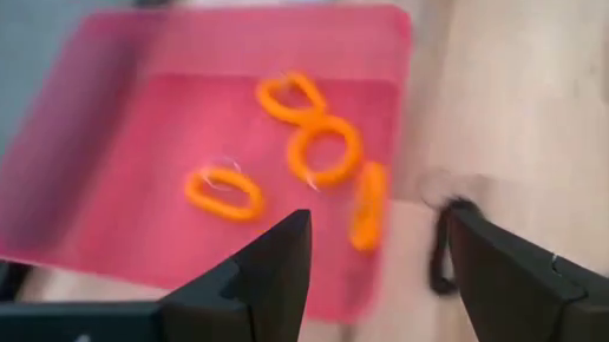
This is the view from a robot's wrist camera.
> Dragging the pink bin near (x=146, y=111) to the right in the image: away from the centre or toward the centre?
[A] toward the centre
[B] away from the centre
A
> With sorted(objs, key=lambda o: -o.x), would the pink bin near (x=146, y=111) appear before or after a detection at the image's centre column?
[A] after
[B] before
A
